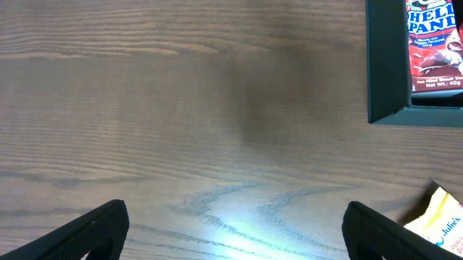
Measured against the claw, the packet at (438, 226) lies right.
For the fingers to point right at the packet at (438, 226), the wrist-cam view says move down.
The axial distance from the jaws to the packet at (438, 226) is 0.107 m.
